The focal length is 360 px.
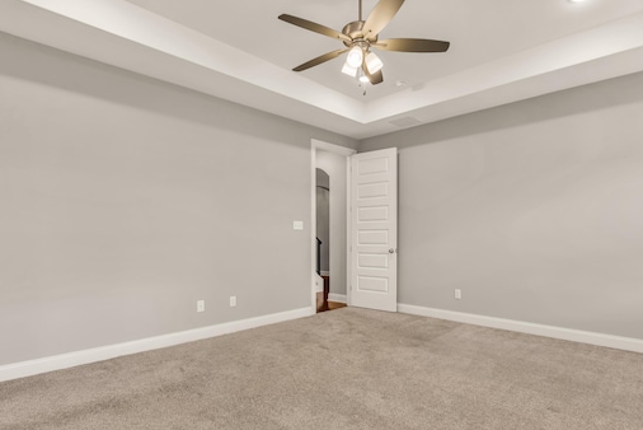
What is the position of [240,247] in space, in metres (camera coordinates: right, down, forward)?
(-0.99, 0.40, 4.51)

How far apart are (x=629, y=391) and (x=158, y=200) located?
4.46m

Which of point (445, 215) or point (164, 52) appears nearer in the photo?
point (164, 52)

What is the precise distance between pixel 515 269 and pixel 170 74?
177 inches

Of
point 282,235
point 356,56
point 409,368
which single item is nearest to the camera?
point 356,56

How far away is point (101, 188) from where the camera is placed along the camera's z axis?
3.47 m

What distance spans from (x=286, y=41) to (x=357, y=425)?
3.38 metres

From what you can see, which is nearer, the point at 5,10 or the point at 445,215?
the point at 5,10

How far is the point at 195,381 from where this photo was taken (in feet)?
9.54

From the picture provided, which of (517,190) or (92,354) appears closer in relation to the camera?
(92,354)

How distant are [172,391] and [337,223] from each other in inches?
167

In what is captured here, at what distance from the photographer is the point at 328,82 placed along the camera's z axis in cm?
461

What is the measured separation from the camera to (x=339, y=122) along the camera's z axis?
5.30 meters

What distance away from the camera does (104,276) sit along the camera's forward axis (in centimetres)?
344

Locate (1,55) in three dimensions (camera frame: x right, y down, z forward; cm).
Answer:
(-259, -129, 304)

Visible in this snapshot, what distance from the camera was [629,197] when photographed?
3658 mm

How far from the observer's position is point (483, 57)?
3.97 m

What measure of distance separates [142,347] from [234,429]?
1.92 metres

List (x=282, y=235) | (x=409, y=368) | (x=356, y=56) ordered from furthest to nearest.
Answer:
(x=282, y=235) → (x=409, y=368) → (x=356, y=56)

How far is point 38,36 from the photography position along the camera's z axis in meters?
3.10

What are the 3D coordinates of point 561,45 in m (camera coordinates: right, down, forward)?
(2.36, -1.67, 3.58)

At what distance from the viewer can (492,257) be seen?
182 inches

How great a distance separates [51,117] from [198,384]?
2611 millimetres
